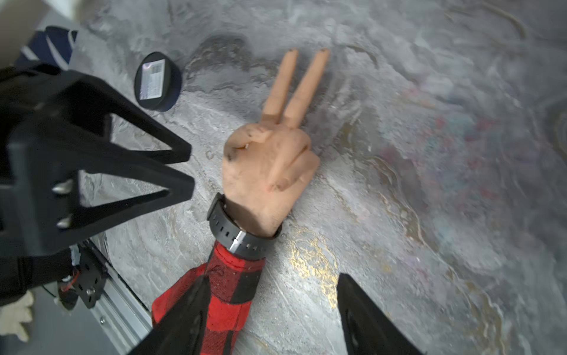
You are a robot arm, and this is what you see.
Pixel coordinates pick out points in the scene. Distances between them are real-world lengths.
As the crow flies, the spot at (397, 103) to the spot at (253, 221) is 0.174 m.
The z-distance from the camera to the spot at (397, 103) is 0.191 m.
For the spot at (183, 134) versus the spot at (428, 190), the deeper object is the spot at (183, 134).
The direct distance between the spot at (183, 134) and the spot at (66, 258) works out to 0.322 m.
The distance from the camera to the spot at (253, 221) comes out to 0.185 m.
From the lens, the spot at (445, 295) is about 0.170 m away.
